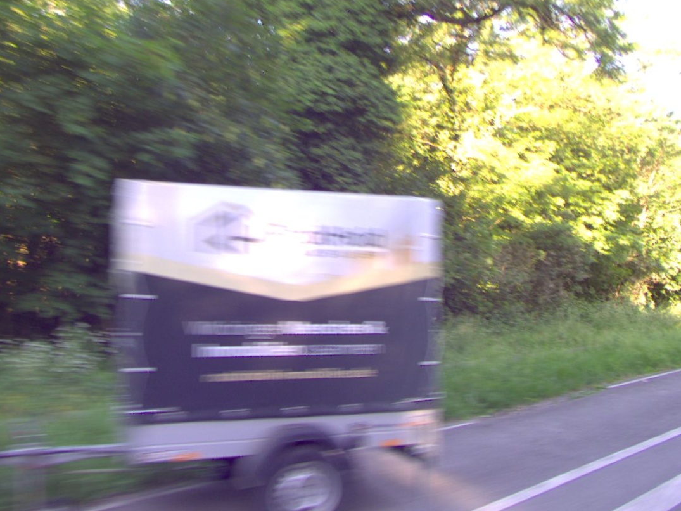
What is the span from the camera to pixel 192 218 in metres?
3.89

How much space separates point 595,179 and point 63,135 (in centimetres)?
2207

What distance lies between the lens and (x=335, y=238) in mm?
4274

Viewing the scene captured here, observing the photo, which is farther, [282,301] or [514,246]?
[514,246]

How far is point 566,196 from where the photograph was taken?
2218 cm

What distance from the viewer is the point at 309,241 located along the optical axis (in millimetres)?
4172

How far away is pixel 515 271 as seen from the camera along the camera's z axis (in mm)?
19574

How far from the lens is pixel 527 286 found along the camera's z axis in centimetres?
2026

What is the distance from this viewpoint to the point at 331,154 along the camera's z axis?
13813 mm

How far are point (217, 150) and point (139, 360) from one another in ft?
23.8

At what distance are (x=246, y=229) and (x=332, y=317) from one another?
80cm

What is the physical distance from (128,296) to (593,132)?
26045 millimetres

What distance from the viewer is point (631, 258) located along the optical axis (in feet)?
93.7

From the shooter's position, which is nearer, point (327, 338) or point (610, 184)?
point (327, 338)

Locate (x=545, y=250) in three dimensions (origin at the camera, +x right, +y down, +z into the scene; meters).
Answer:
(6.23, -0.12, 20.18)

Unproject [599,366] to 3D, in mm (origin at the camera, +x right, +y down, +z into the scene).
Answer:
(4503, 1880, 11507)

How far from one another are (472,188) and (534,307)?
171 inches

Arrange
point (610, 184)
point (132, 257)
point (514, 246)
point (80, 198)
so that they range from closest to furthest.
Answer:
point (132, 257)
point (80, 198)
point (514, 246)
point (610, 184)

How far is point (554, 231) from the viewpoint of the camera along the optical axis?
2097 centimetres

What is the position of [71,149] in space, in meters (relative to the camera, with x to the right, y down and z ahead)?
(-3.74, -1.42, 8.46)

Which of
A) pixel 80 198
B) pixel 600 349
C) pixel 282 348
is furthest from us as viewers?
pixel 600 349

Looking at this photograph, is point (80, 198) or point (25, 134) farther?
point (80, 198)

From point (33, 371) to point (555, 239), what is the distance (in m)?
17.9
